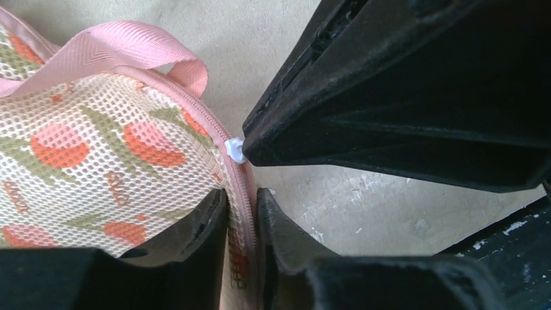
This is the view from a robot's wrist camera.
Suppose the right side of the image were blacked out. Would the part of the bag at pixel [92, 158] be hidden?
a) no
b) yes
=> a) no
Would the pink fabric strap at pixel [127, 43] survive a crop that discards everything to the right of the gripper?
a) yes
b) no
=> a) yes
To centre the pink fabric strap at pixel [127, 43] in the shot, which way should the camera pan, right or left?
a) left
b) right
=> a) left
